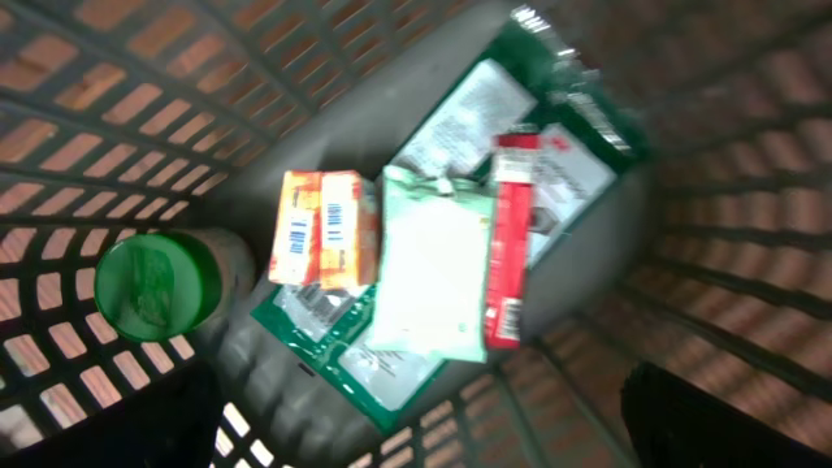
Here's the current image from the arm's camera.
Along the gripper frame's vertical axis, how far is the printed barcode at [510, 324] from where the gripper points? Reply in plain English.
The up/down move of the end effector in its own frame that lines it up with the printed barcode at [510, 324] is 12.3cm down.
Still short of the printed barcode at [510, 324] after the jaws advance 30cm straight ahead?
No
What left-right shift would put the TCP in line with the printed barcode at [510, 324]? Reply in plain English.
Taken left-right from the claw, the printed barcode at [510, 324] is located 6.7cm to the right.
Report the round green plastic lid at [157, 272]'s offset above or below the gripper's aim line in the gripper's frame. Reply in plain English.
The up/down move of the end effector in its own frame that lines it up with the round green plastic lid at [157, 272] is 5.7cm down.
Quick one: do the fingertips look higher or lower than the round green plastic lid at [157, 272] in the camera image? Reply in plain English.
In the camera image, the fingertips appear lower than the round green plastic lid at [157, 272].
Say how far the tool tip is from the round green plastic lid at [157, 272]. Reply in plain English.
Right now, the round green plastic lid at [157, 272] is 21.6cm from the gripper tips.
